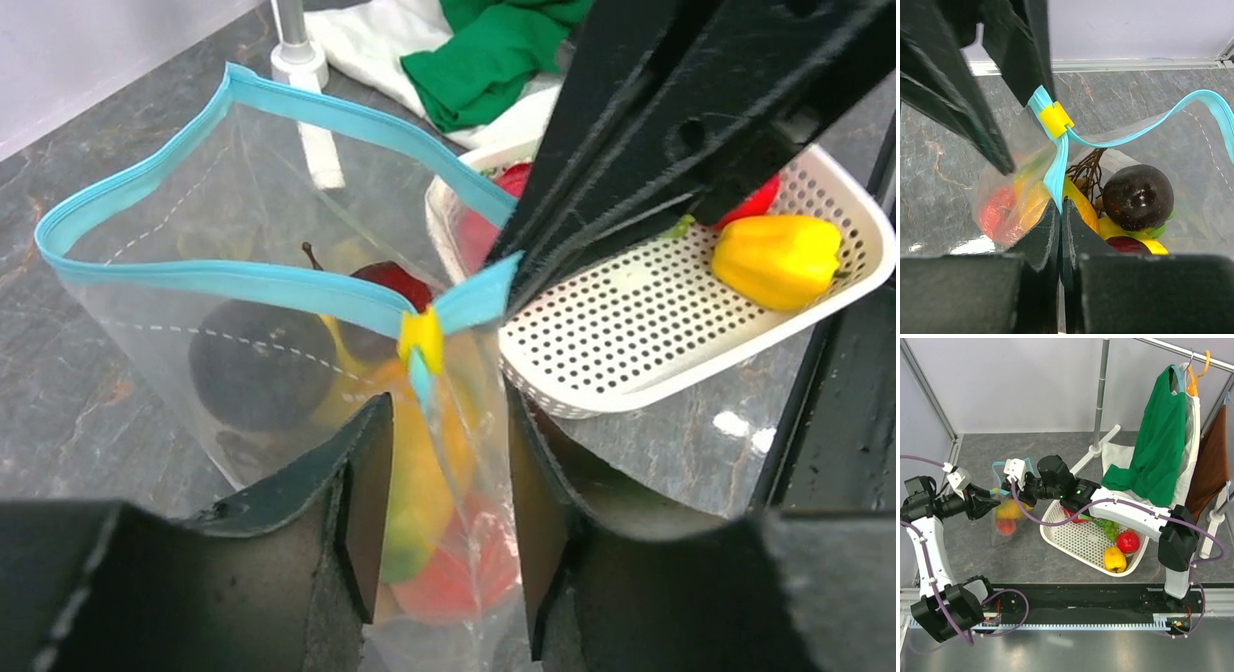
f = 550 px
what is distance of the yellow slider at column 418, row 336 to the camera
5.0 inches.
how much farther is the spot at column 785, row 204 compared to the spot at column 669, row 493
Around 3.9 inches, I think.
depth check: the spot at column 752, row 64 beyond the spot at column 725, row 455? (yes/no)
no
